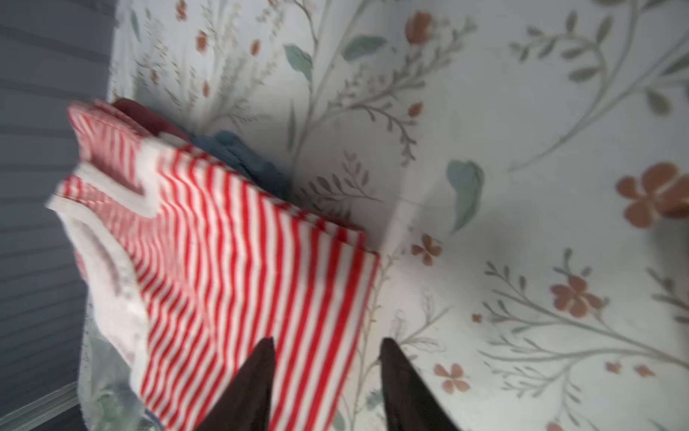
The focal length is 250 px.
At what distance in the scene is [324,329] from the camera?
114mm

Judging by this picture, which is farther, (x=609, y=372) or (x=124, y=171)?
(x=124, y=171)

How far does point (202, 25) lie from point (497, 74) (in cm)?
20.2

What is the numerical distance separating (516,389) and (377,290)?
64 mm

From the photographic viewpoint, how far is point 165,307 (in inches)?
6.77

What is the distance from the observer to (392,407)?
85mm

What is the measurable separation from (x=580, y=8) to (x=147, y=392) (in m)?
0.310

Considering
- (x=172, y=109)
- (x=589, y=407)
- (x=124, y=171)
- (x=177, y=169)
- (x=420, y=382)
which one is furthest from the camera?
(x=172, y=109)

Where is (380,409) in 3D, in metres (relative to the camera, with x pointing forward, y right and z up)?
(0.140, 0.019, -0.098)

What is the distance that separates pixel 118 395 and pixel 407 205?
0.558m

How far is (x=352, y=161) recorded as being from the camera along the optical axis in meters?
0.130

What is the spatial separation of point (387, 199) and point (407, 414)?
79 mm

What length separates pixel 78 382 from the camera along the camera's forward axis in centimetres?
62.6

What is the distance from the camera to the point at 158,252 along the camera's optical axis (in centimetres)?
16.7

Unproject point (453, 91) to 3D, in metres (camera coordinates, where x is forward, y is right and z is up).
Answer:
(0.103, 0.044, 0.047)

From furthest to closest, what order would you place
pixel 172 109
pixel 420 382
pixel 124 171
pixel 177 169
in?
pixel 172 109 > pixel 124 171 > pixel 177 169 > pixel 420 382

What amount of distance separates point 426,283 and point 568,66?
0.089m

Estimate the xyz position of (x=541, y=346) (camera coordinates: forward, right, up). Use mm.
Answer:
(99, 73, -45)

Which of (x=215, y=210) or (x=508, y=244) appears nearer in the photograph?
(x=508, y=244)

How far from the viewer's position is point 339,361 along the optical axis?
12.0 centimetres

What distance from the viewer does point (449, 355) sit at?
11.7 centimetres

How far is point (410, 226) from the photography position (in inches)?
4.66

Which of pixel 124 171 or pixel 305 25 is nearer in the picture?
pixel 305 25
